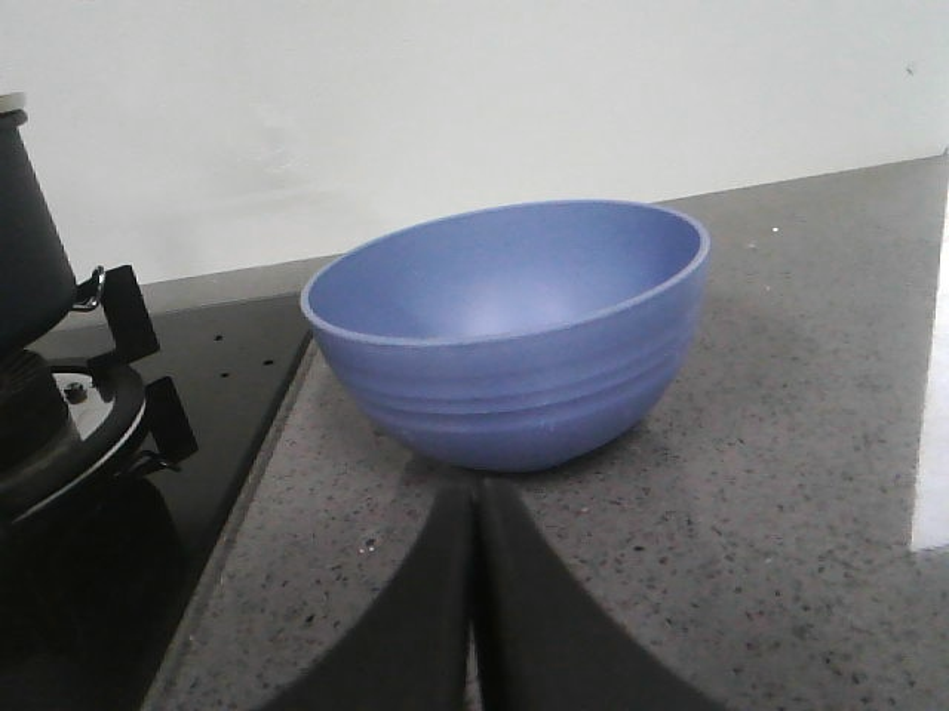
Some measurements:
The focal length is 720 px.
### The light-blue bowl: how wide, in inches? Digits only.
4.8

